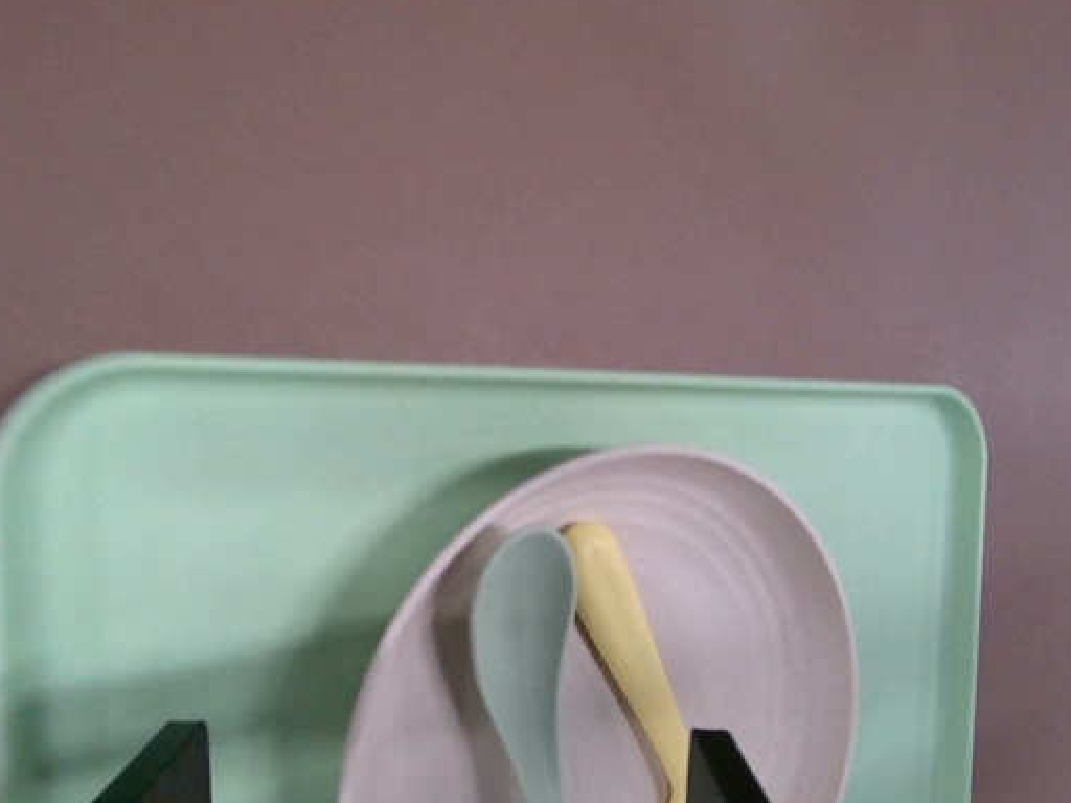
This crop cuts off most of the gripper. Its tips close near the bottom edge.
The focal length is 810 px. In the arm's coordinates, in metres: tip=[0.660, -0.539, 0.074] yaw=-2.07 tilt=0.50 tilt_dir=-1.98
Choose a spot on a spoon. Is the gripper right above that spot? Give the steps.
Spoon: at (528, 582)
Spot straight below the gripper: (362, 699)
Gap right in the image ≈ 0.053 m
Gap up in the image ≈ 0.024 m
Image right, in the arm's axes = (cos(yaw), sin(yaw)) = (cos(-2.07), sin(-2.07)) = (-0.479, -0.878)
Image up, in the arm's axes = (-sin(yaw), cos(yaw)) = (0.878, -0.479)
Move = gap right × image right + gap up × image up = 0.053 × (-0.479, -0.878) + 0.024 × (0.878, -0.479) = (-0.004, -0.058) m
Target = tip + move = (0.660, -0.539) + (-0.004, -0.058) = (0.656, -0.597) m
Length of the move = √((-0.004)² + (-0.058)²) = 0.058 m
Lined up (within 0.02 m)? 0.058 ≥ 0.02, so no
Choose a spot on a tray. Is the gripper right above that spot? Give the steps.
Tray: at (208, 530)
Spot straight below the gripper: (362, 699)
Gap right in the image ≈ -0.034 m
Gap up in the image ≈ 0.045 m
Image right, in the arm's axes = (cos(yaw), sin(yaw)) = (cos(-2.07), sin(-2.07)) = (-0.479, -0.878)
Image up, in the arm's axes = (-sin(yaw), cos(yaw)) = (0.878, -0.479)
Move = gap right × image right + gap up × image up = -0.034 × (-0.479, -0.878) + 0.045 × (0.878, -0.479) = (0.056, 0.008) m
Target = tip + move = (0.660, -0.539) + (0.056, 0.008) = (0.716, -0.531) m
Length of the move = √(0.056² + 0.008²) = 0.057 m
Lined up (within 0.02 m)? 0.057 ≥ 0.02, so no
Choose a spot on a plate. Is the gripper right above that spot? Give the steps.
Plate: at (737, 582)
Spot straight below the gripper: (362, 699)
Gap right in the image ≈ 0.139 m
Gap up in the image ≈ 0.014 m
Image right, in the arm's axes = (cos(yaw), sin(yaw)) = (cos(-2.07), sin(-2.07)) = (-0.479, -0.878)
Image up, in the arm's axes = (-sin(yaw), cos(yaw)) = (0.878, -0.479)
Move = gap right × image right + gap up × image up = 0.139 × (-0.479, -0.878) + 0.014 × (0.878, -0.479) = (-0.054, -0.129) m
Target = tip + move = (0.660, -0.539) + (-0.054, -0.129) = (0.606, -0.668) m
Length of the move = √((-0.054)² + (-0.129)²) = 0.140 m
Lined up (within 0.02 m)? 0.140 ≥ 0.02, so no
